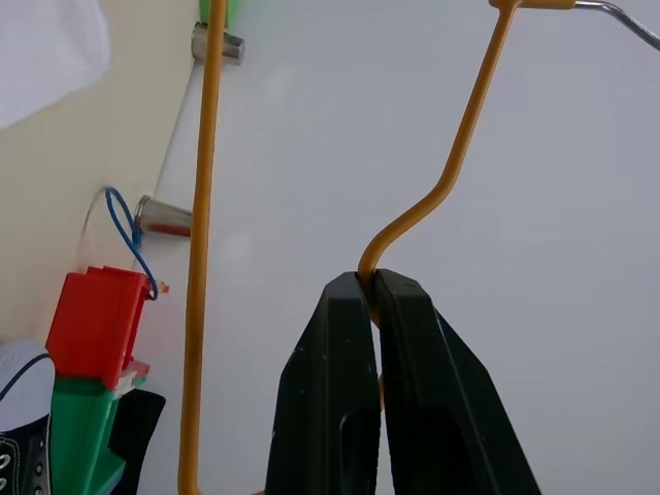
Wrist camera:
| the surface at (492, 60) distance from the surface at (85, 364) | 45.4 centimeters. |
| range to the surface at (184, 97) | 68.2 centimeters. |
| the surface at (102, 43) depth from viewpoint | 36.4 centimeters. |
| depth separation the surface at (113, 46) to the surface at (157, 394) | 20.3 centimeters. |
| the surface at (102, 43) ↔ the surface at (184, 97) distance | 32.8 centimeters. |
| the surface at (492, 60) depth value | 11.0 centimeters. |
